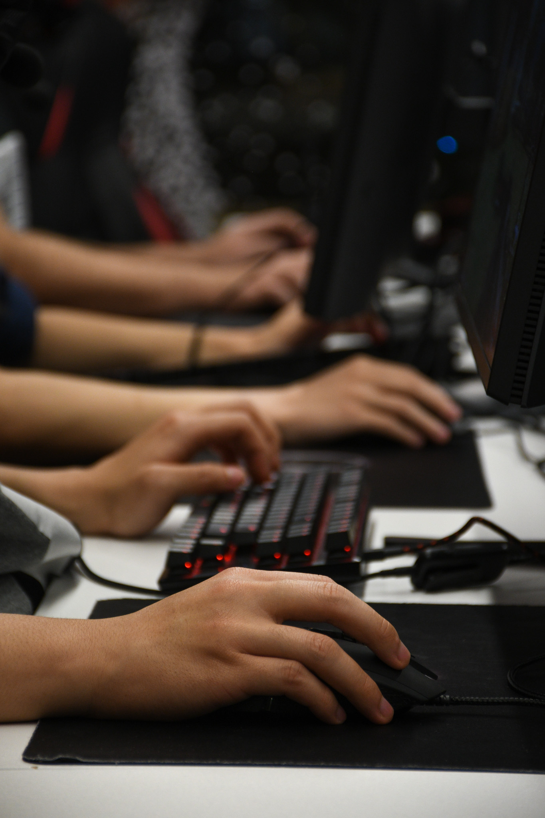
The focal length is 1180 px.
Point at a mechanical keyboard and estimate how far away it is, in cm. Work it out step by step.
Location: (278, 523)
Edges: (167, 558), (367, 495)
Size in the image = √((367 − 167)² + (558 − 495)²) = 210 px
Real size ≈ 14.2 cm
Depth = focal length × real size / size in the image = 1180 × 14.2 / 210 = 79.8 cm
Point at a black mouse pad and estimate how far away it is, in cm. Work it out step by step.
Location: (423, 473)
Edges: (335, 447), (485, 484)
Size in the image = √((485 − 335)² + (484 − 447)²) = 154 px
Real size ≈ 12.5 cm
Depth = focal length × real size / size in the image = 1180 × 12.5 / 154 = 95.8 cm
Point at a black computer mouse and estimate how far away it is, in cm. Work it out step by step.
Location: (378, 671)
Edges: (223, 708), (435, 676)
Size in the image = √((435 − 223)² + (708 − 676)²) = 214 px
Real size ≈ 11.7 cm
Depth = focal length × real size / size in the image = 1180 × 11.7 / 214 = 64.5 cm
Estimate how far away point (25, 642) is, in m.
0.656
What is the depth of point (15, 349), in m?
1.231
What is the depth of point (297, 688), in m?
0.625
